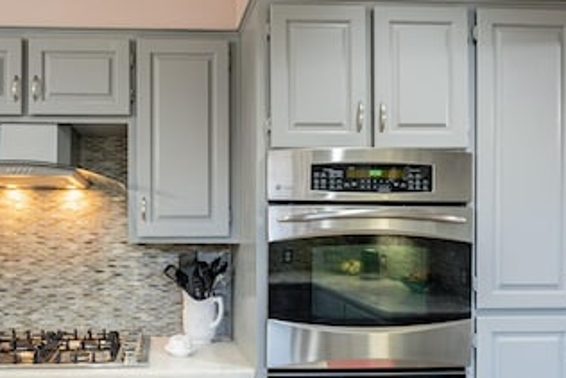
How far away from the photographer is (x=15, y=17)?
2346 mm

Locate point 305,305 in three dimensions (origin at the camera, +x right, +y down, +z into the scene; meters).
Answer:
(0.07, 0.40, 2.10)

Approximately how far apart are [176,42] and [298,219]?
0.94 meters

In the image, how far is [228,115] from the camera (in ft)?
8.17

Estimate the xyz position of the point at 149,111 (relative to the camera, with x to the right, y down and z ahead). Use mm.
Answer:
(-548, -314, 2436)

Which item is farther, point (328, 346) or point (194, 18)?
point (194, 18)

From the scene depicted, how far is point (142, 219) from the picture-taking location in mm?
2407

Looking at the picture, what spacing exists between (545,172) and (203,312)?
4.51 feet

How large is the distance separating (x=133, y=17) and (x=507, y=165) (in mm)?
1529

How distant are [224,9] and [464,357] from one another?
162cm

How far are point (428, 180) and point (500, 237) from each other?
341 millimetres

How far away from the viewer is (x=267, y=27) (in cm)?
216

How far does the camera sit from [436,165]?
2.21 metres

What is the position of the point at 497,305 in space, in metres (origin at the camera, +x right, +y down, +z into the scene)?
(0.73, 0.42, 2.28)

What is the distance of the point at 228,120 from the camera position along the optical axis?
8.17 ft

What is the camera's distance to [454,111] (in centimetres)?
228

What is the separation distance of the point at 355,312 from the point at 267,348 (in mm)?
324

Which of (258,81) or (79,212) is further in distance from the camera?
(79,212)

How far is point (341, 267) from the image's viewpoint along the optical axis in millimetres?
2123

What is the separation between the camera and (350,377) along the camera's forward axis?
2.12 m
